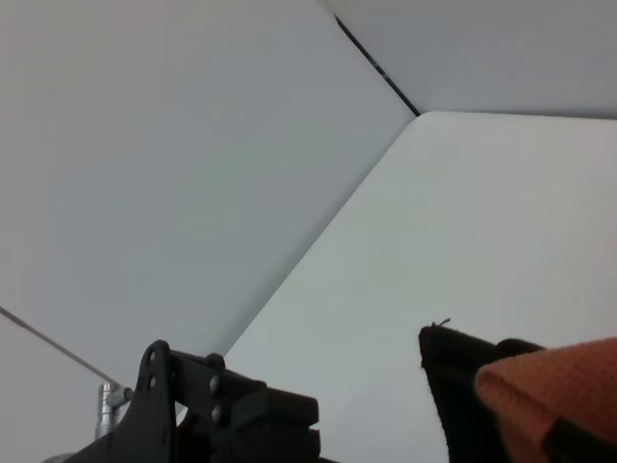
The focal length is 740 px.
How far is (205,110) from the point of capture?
26.07 inches

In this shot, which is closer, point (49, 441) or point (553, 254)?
point (553, 254)

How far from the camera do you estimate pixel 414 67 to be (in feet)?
2.184

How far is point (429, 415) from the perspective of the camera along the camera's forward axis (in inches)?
18.14

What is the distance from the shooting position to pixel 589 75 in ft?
1.662

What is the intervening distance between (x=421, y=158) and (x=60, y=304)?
1.125 ft

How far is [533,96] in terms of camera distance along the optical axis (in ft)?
1.904

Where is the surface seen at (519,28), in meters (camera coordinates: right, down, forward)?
(0.143, -0.138, 0.513)

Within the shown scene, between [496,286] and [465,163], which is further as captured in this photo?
[465,163]

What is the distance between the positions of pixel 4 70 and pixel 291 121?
0.828ft

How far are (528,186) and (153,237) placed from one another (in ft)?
1.070

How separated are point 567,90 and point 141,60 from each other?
0.340m

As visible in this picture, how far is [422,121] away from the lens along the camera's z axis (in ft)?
2.342

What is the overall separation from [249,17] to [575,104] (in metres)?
0.288

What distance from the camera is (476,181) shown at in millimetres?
587

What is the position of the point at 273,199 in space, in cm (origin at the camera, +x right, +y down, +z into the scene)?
(-3.4, -3.1, 71.2)

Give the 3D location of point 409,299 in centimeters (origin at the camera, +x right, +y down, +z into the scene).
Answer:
(7.5, 5.1, 55.0)

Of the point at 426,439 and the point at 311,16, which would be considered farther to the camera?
the point at 311,16

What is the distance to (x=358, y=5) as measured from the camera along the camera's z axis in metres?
0.639

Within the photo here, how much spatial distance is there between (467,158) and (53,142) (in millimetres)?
341

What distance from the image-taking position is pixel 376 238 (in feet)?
2.085
